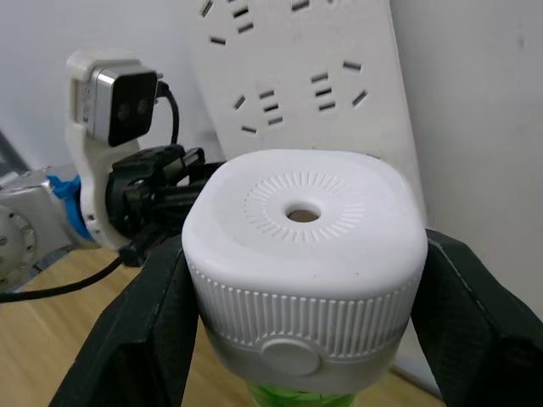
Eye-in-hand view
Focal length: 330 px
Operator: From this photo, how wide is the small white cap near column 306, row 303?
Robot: 5.1 cm.
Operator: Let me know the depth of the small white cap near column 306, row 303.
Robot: 6.4 cm.
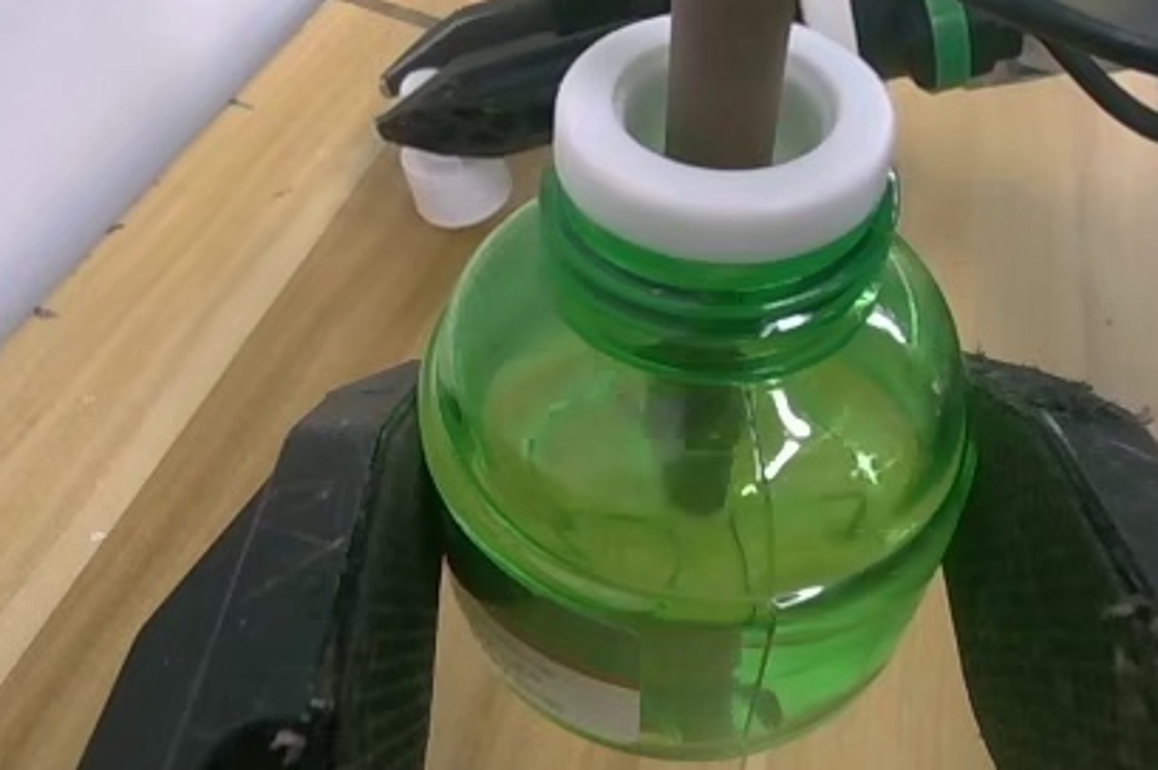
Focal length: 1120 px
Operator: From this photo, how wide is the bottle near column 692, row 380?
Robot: 3.9 cm.
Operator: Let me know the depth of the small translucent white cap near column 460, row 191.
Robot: 29.5 cm.
